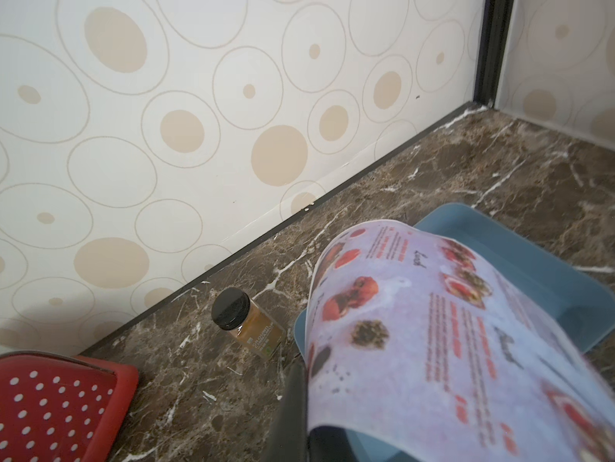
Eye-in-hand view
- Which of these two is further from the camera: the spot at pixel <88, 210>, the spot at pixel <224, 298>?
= spot at pixel <88, 210>
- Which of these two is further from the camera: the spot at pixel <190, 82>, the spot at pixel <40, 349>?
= spot at pixel <40, 349>
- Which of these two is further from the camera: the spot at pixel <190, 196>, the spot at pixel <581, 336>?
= spot at pixel <190, 196>
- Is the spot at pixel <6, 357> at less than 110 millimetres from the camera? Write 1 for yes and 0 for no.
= 0
